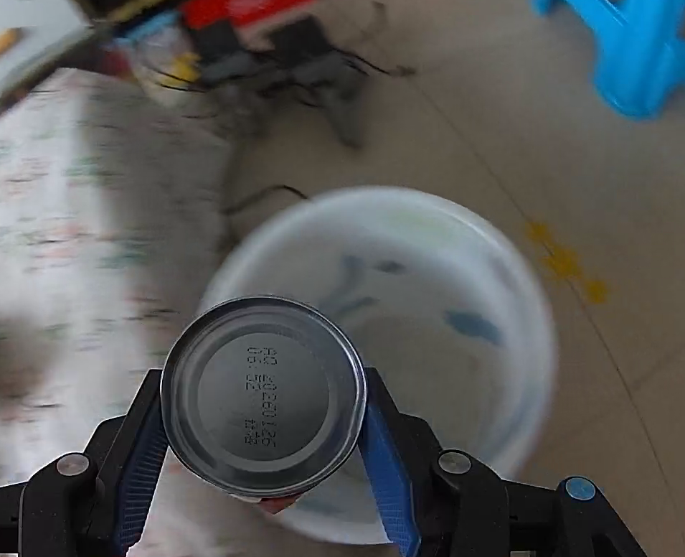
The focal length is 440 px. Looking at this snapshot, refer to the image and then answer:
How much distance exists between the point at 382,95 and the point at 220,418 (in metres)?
0.69

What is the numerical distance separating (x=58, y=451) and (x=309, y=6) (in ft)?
3.11

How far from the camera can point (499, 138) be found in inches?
24.66

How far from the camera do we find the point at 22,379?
22.0cm

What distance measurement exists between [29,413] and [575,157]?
28.42 inches

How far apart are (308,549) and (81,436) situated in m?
0.14

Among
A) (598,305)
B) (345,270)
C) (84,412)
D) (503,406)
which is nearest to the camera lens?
(84,412)

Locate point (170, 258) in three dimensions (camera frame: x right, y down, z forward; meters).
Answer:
(-0.116, -0.014, 0.283)

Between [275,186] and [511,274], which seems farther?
[275,186]

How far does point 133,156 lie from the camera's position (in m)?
0.33

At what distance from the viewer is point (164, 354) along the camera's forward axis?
0.22m

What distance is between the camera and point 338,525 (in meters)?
0.18

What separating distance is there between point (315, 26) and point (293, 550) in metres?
0.66

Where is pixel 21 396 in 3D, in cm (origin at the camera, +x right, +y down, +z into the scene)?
(-19.6, 7.7, 21.5)

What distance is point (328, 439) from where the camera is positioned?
0.10 meters

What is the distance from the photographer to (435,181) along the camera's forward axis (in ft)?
2.00

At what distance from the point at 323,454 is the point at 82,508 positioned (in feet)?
0.19

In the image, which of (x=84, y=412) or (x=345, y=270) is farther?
(x=345, y=270)

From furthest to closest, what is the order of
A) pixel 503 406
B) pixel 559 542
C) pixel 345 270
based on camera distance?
pixel 345 270 → pixel 503 406 → pixel 559 542

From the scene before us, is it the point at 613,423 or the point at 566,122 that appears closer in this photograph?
the point at 613,423

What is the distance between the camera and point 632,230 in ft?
1.76

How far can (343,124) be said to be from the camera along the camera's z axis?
2.062 ft

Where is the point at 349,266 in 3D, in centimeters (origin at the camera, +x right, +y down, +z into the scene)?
(0.5, -0.8, 30.9)
